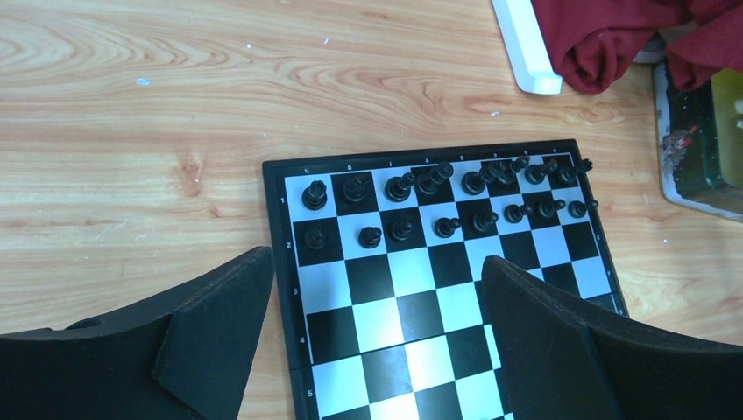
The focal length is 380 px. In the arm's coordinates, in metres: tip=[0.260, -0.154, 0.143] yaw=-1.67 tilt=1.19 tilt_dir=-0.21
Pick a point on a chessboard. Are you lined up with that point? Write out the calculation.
Chessboard: at (391, 220)
Going straight down, the gripper lands at: (332, 290)
Offset right in the picture ≈ 0.041 m
Offset up in the picture ≈ 0.052 m
Picture right, in the arm's axes = (cos(yaw), sin(yaw)) = (cos(-1.67), sin(-1.67)) = (-0.099, -0.995)
Picture up, in the arm's axes = (-sin(yaw), cos(yaw)) = (0.995, -0.099)
Move = offset right × picture right + offset up × picture up = 0.041 × (-0.099, -0.995) + 0.052 × (0.995, -0.099) = (0.048, -0.046) m
New position = tip + move = (0.260, -0.154) + (0.048, -0.046) = (0.308, -0.200) m
Length of the move = √(0.048² + (-0.046)²) = 0.066 m
Lined up (within 0.02 m)? 0.066 ≥ 0.02, so no
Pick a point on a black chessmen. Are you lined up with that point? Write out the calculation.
Black chessmen: at (313, 194)
Going straight down, the gripper lands at: (332, 290)
Offset right in the picture ≈ -0.019 m
Offset up in the picture ≈ 0.059 m
Picture right, in the arm's axes = (cos(yaw), sin(yaw)) = (cos(-1.67), sin(-1.67)) = (-0.099, -0.995)
Picture up, in the arm's axes = (-sin(yaw), cos(yaw)) = (0.995, -0.099)
Move = offset right × picture right + offset up × picture up = -0.019 × (-0.099, -0.995) + 0.059 × (0.995, -0.099) = (0.061, 0.013) m
New position = tip + move = (0.260, -0.154) + (0.061, 0.013) = (0.321, -0.141) m
Length of the move = √(0.061² + 0.013²) = 0.062 m
Lined up (within 0.02 m)? 0.062 ≥ 0.02, so no
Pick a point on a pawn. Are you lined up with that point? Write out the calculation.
Pawn: at (579, 209)
Going straight down, the gripper lands at: (332, 290)
Offset right in the picture ≈ 0.206 m
Offset up in the picture ≈ 0.076 m
Picture right, in the arm's axes = (cos(yaw), sin(yaw)) = (cos(-1.67), sin(-1.67)) = (-0.099, -0.995)
Picture up, in the arm's axes = (-sin(yaw), cos(yaw)) = (0.995, -0.099)
Move = offset right × picture right + offset up × picture up = 0.206 × (-0.099, -0.995) + 0.076 × (0.995, -0.099) = (0.055, -0.212) m
New position = tip + move = (0.260, -0.154) + (0.055, -0.212) = (0.315, -0.366) m
Length of the move = √(0.055² + (-0.212)²) = 0.219 m
Lined up (within 0.02 m)? 0.219 ≥ 0.02, so no
